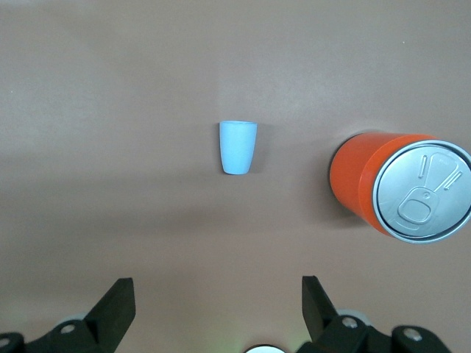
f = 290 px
[INFO] the cup at 397,188 offset from gripper (L/R): right by 26.8 centimeters
[INFO] end effector to the cup at 397,188 axial: 28.5 centimeters
